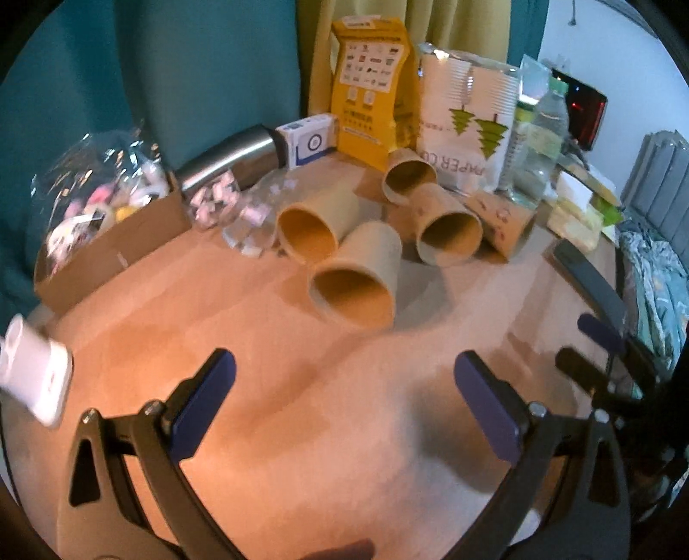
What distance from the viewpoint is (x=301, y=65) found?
34.7cm

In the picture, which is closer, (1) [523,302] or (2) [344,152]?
(1) [523,302]

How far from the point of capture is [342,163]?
0.437m

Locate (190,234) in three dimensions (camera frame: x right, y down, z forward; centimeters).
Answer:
(-20.4, -6.1, 30.9)

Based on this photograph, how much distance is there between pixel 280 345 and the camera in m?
0.216

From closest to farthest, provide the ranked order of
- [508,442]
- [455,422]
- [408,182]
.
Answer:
[508,442], [455,422], [408,182]

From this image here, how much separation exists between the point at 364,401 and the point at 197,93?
42.2cm

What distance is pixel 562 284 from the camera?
0.861ft

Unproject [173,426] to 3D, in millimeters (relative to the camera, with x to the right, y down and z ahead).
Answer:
(-51, 44, 59)

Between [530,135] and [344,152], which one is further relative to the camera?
[344,152]

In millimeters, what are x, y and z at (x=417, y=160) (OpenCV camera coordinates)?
(100, -158, 313)

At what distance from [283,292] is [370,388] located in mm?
123

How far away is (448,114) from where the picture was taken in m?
0.295

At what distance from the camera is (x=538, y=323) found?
228mm

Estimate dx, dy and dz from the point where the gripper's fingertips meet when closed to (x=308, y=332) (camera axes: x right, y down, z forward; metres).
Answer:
(-0.030, 0.010, 0.095)

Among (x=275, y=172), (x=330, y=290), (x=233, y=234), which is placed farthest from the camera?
(x=275, y=172)

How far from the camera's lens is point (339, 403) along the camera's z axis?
7.31 inches

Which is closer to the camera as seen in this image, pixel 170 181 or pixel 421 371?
pixel 421 371

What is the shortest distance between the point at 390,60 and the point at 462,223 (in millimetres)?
263

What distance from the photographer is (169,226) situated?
0.951 feet

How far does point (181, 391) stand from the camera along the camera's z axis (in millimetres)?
73

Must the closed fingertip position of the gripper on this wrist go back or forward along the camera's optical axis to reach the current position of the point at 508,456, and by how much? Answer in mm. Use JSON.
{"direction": "back", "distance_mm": 75}

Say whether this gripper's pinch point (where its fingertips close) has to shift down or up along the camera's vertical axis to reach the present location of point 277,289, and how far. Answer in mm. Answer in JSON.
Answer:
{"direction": "up", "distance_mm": 26}

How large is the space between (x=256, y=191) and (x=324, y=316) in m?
0.153

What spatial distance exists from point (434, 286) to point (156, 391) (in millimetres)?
287

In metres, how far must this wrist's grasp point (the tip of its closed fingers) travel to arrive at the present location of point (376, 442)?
0.093

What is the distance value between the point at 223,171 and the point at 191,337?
0.226 metres
